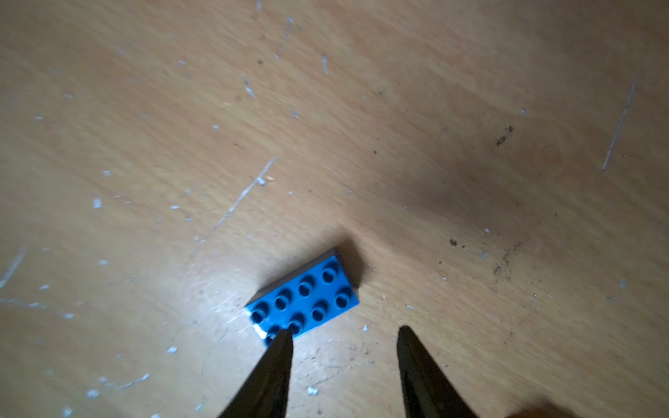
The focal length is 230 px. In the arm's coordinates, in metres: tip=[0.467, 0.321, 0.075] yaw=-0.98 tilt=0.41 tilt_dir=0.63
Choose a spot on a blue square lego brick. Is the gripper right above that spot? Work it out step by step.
Blue square lego brick: pixel (312, 295)
Spot straight below the gripper: (341, 297)
Offset right in the image ≈ -0.017 m
Offset up in the image ≈ -0.001 m
Image right, in the arm's axes = (cos(yaw), sin(yaw)) = (cos(-0.98), sin(-0.98)) = (0.557, -0.830)
Image up, in the arm's axes = (-sin(yaw), cos(yaw)) = (0.830, 0.557)
Move = offset right · image right + offset up · image up = -0.017 · (0.557, -0.830) + (-0.001) · (0.830, 0.557) = (-0.010, 0.014) m
New position = tip + move = (0.467, 0.321) + (-0.010, 0.014) = (0.457, 0.335) m
Length of the move = √((-0.010)² + 0.014²) = 0.017 m
Lined up (within 0.02 m)? 0.017 < 0.02, so yes
